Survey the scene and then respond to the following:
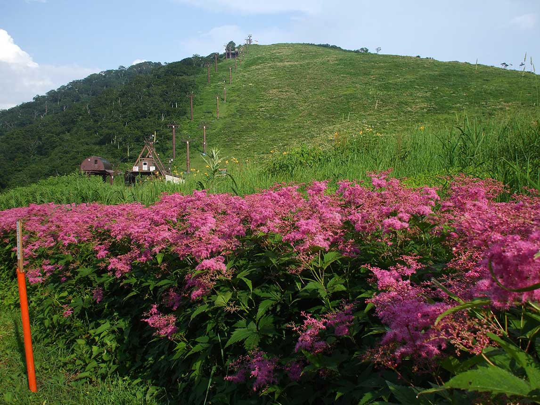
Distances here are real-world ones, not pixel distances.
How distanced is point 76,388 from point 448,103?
43996mm

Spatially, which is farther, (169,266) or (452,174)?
(452,174)

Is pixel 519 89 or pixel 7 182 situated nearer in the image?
pixel 519 89

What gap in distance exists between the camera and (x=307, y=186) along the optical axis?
4055 millimetres

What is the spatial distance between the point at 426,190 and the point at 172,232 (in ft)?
6.45

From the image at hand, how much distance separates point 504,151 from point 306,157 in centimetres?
580

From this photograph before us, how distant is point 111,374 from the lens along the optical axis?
376 cm

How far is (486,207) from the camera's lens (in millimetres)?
1733

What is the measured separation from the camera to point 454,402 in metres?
1.10

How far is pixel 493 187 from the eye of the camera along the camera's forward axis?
2512mm

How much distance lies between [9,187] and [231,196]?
4963 cm

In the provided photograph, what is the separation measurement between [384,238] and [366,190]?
65 centimetres

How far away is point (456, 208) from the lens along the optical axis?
2.22m

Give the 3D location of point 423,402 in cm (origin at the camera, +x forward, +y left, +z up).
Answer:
(117, -47, -61)

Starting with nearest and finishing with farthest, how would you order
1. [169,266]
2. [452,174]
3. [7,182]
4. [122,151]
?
[169,266] < [452,174] < [7,182] < [122,151]

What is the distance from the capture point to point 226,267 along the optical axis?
8.49 feet

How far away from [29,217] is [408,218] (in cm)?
685

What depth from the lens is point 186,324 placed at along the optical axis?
9.60 feet

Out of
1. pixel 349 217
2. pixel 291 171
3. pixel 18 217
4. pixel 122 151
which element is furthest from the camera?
pixel 122 151

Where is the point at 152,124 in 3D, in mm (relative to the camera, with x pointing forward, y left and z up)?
(72062, 22247, 14757)

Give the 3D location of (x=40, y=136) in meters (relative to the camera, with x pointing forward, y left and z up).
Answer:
(73.75, 44.49, 12.73)

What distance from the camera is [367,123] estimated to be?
3756 cm

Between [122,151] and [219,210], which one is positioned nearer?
[219,210]
